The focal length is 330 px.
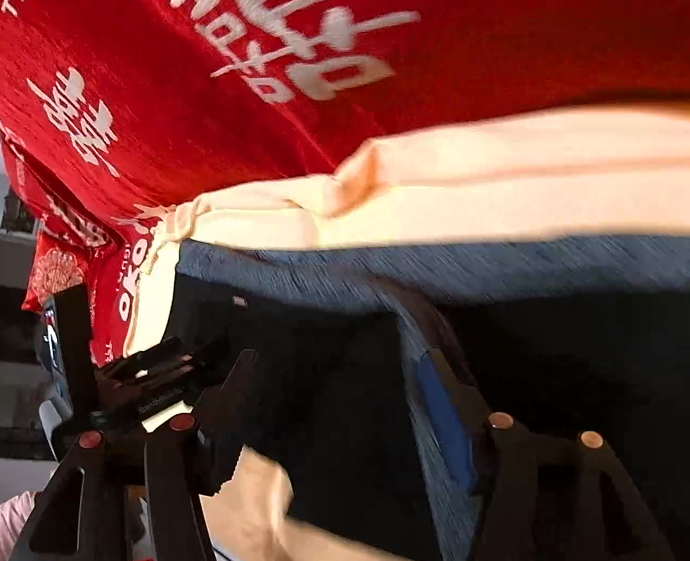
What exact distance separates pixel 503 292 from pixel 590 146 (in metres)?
0.104

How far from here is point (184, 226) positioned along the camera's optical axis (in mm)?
417

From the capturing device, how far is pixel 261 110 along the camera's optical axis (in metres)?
0.223

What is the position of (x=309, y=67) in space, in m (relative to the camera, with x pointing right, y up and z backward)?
(-0.021, 0.128, -0.168)

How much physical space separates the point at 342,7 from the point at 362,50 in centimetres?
2.9

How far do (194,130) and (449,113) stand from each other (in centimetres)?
21.7

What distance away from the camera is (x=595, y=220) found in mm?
144

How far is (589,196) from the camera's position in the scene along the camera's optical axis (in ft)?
0.482

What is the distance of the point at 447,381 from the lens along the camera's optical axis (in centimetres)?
9.5

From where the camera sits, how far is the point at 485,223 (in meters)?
0.191

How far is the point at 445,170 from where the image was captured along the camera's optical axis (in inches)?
8.14

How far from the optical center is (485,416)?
78mm

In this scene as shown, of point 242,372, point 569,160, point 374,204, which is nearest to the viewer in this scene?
point 242,372

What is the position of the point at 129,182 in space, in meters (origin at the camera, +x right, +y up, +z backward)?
(-0.297, 0.133, -0.373)

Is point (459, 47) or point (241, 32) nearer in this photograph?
point (459, 47)

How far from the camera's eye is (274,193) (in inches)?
12.37

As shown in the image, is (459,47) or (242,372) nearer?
(242,372)

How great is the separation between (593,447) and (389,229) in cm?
19.9

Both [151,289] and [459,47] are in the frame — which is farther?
[151,289]

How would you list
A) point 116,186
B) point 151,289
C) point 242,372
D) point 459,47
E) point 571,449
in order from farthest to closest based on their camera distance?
point 151,289, point 116,186, point 459,47, point 242,372, point 571,449

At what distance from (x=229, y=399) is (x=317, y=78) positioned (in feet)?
0.597

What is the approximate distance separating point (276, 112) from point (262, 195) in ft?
0.369

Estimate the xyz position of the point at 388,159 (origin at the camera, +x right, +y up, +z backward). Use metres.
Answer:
(0.032, 0.087, -0.228)
